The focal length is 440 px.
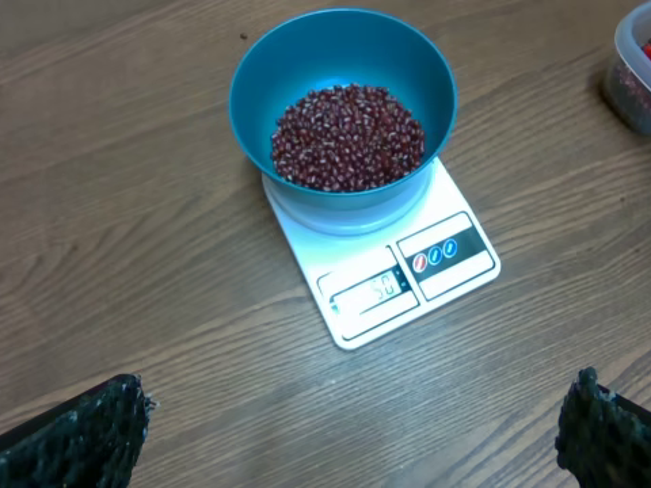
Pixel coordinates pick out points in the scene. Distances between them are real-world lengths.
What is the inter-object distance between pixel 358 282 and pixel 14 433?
0.968 ft

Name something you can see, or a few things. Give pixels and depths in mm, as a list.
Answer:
- round bright blue plastic bowl (251, 82): 350 mm
- flat white kitchen scale (312, 251): 367 mm

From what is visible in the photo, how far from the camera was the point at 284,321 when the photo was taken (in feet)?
1.21

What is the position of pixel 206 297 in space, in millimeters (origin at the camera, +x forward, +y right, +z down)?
(382, -100, 45)

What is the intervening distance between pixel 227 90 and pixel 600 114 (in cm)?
38.1

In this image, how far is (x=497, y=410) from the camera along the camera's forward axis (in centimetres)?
33.1

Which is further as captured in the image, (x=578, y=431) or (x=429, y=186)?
(x=429, y=186)

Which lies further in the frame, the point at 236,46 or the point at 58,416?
the point at 236,46

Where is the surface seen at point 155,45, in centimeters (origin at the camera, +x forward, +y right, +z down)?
(49.3, -18.4, -21.6)

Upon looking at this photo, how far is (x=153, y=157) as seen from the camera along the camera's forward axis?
439 mm

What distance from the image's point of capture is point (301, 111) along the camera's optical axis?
0.39m

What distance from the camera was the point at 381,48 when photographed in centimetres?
36.7

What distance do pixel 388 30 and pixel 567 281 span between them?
0.26 meters

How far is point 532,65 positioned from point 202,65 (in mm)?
350

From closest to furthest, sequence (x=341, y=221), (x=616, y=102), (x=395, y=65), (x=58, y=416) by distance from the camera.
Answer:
(x=58, y=416) < (x=341, y=221) < (x=395, y=65) < (x=616, y=102)

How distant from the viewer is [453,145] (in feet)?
1.38

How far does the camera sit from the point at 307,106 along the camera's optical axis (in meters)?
0.39

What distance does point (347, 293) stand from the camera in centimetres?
35.4
